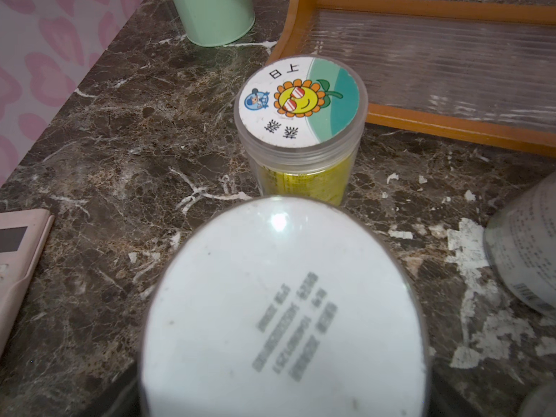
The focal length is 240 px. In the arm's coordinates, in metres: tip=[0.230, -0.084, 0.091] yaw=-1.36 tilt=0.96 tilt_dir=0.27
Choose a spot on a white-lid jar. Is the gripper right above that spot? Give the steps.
White-lid jar: pixel (279, 312)
Going straight down, the gripper lands at: (280, 346)
Offset right in the image ~ 0.004 m
Offset up in the image ~ 0.007 m
Image right, in the arm's axes = (cos(yaw), sin(yaw)) = (cos(-1.36), sin(-1.36)) = (0.209, -0.978)
Image up, in the arm's axes = (-sin(yaw), cos(yaw)) = (0.978, 0.209)
Move = offset right * image right + offset up * image up = 0.004 * (0.209, -0.978) + 0.007 * (0.978, 0.209) = (0.008, -0.002) m
Target = tip + move = (0.230, -0.084) + (0.008, -0.002) = (0.238, -0.086) m
Distance to move = sqrt(0.008**2 + (-0.002)**2) = 0.008 m
Lined up (within 0.02 m)? 0.008 < 0.02, so yes
